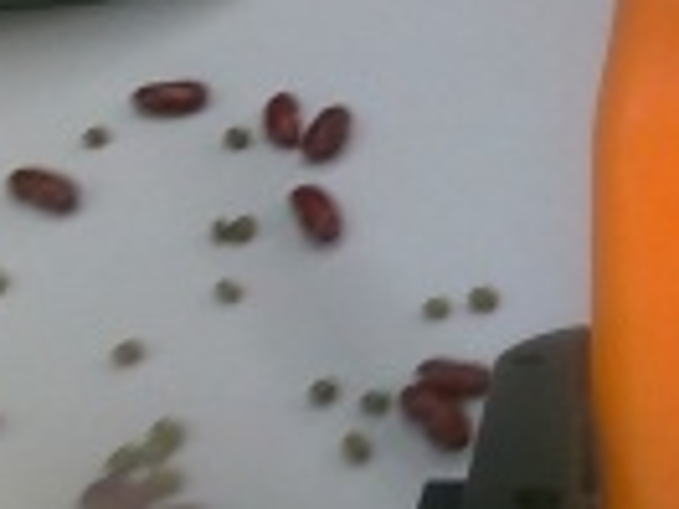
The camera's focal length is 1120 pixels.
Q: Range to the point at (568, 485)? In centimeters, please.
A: 8 cm
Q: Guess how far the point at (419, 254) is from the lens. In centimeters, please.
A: 24 cm
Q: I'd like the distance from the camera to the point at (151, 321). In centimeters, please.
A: 23 cm
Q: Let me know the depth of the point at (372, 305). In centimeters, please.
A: 23 cm
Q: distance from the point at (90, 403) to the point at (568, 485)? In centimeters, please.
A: 15 cm
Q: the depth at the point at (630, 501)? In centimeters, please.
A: 8 cm
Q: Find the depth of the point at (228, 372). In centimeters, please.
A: 22 cm
